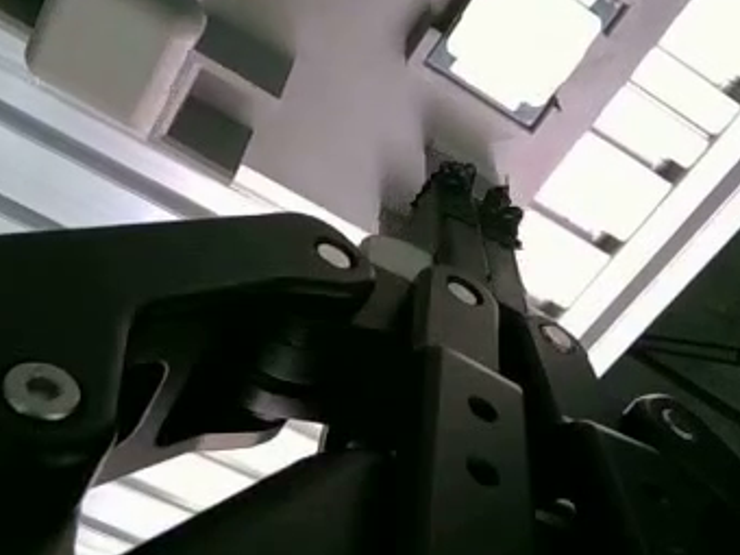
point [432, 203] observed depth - 0.159 meters.
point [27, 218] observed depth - 0.370 meters.
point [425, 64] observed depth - 0.309 meters.
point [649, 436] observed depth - 0.114 meters.
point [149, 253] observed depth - 0.099 meters.
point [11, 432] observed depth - 0.070 meters.
